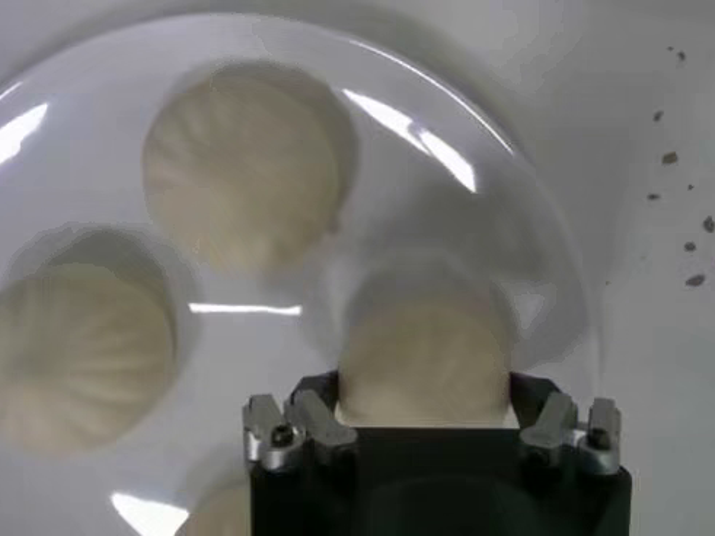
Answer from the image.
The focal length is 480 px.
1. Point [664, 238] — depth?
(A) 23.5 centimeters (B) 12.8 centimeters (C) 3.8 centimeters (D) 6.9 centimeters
(A) 23.5 centimeters
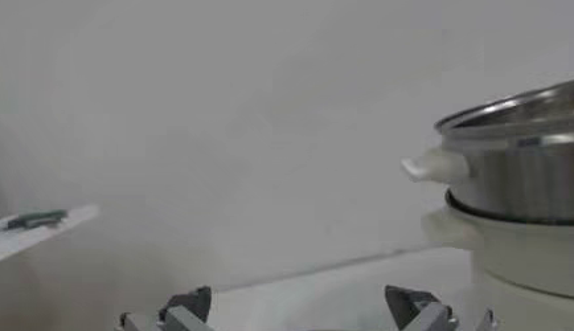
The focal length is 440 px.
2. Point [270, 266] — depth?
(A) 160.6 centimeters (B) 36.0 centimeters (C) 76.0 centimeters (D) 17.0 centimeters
(C) 76.0 centimeters
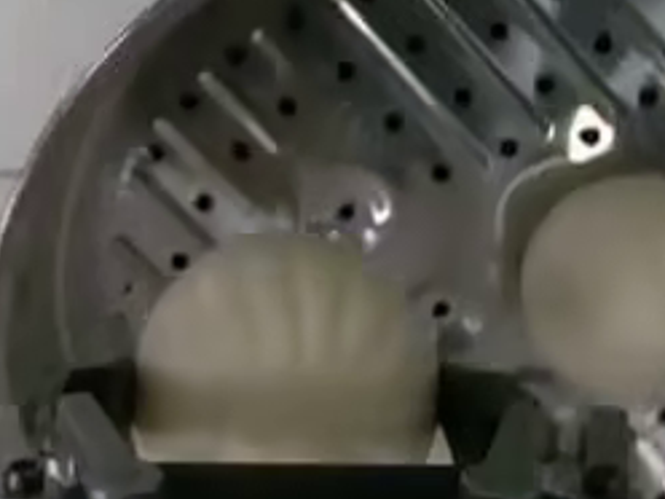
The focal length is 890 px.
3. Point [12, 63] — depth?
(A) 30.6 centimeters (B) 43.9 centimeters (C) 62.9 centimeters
(B) 43.9 centimeters
